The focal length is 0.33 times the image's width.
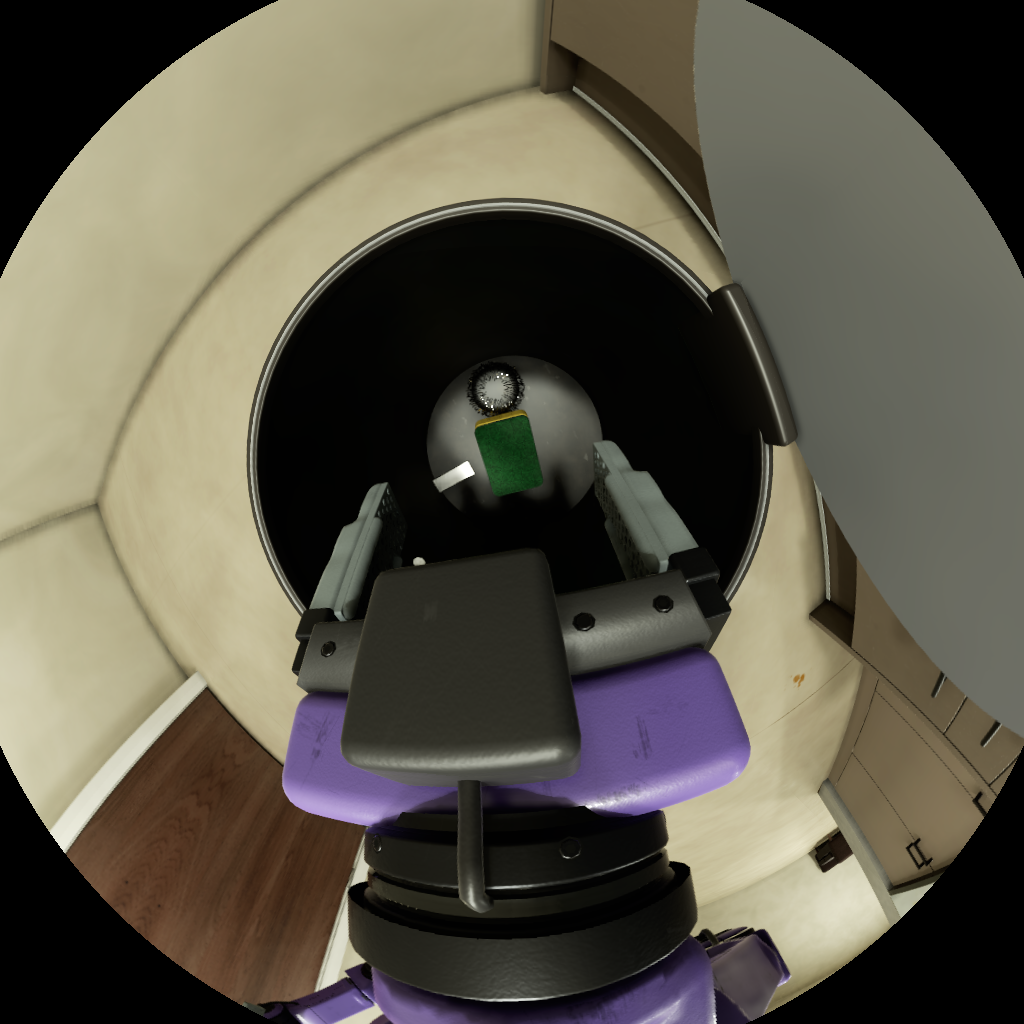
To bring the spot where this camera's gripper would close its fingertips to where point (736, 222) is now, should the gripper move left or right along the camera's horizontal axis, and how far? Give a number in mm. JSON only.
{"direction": "right", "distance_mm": 89}

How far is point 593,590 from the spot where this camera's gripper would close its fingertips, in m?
0.094

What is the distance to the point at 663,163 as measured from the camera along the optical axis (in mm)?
310

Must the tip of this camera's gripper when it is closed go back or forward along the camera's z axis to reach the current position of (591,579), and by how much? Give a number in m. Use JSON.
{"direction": "forward", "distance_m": 0.109}

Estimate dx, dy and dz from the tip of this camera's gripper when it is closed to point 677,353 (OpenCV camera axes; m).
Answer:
(0.100, -0.076, 0.001)

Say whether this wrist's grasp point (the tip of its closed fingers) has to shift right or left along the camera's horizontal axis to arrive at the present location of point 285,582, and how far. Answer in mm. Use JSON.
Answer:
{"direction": "left", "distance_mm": 105}

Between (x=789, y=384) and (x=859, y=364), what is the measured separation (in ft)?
0.124

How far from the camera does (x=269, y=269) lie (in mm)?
384

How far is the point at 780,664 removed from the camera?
56.6cm

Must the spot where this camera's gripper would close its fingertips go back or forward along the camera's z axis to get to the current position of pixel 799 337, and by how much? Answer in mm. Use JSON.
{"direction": "back", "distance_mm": 79}

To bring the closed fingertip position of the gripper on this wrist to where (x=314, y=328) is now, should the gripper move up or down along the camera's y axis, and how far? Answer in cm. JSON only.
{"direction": "up", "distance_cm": 7.4}

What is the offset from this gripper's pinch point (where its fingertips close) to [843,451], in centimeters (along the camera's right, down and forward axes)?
(13.2, -1.0, -7.6)

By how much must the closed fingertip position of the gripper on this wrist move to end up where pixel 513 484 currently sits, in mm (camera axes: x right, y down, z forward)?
(10, -22, 261)

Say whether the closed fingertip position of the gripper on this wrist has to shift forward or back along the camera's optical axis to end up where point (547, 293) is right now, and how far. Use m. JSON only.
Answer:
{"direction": "forward", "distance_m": 0.031}

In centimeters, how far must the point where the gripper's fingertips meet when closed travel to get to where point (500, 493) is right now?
26.7

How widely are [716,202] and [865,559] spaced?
0.151 m

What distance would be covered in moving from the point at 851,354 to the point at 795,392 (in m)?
0.035

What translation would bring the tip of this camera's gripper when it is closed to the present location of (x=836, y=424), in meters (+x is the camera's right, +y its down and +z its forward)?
(0.127, -0.020, -0.077)

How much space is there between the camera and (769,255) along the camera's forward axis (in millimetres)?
68

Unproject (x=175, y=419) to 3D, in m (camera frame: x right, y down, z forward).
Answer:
(-0.723, -0.199, 0.452)
